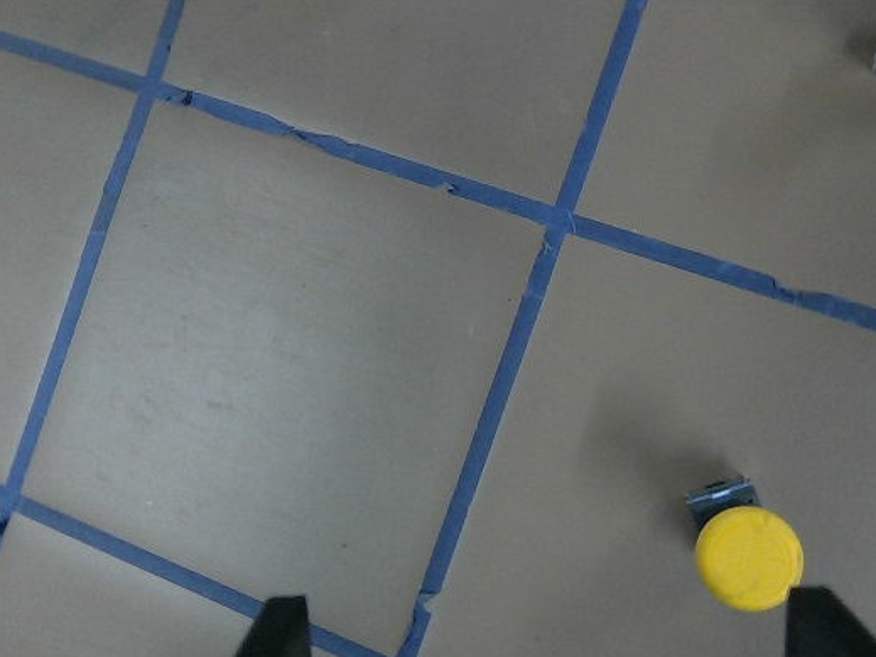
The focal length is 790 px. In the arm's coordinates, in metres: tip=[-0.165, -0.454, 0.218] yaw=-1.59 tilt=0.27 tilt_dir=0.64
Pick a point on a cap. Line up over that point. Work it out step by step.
Cap: at (748, 553)
Going straight down, the gripper lands at: (590, 490)
Error right in the picture ≈ 0.061 m
Error up in the picture ≈ -0.015 m
Picture right, in the arm's axes = (cos(yaw), sin(yaw)) = (cos(-1.59), sin(-1.59)) = (-0.019, -1.000)
Picture up, in the arm's axes = (-sin(yaw), cos(yaw)) = (1.000, -0.019)
Move = error right · picture right + error up · picture up = 0.061 · (-0.019, -1.000) + (-0.015) · (1.000, -0.019) = (-0.016, -0.061) m
New position = tip + move = (-0.165, -0.454) + (-0.016, -0.061) = (-0.181, -0.515) m
Distance to move = √((-0.016)² + (-0.061)²) = 0.063 m
Lined up to begin with (within 0.02 m)? 0.063 ≥ 0.02, so no
